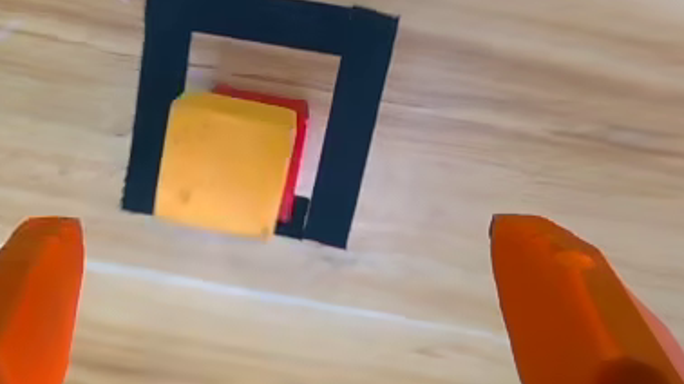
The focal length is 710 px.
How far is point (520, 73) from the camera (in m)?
0.291
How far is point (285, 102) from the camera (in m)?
0.297
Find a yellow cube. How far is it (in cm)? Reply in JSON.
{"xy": [227, 145], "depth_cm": 22.5}
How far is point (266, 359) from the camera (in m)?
0.336
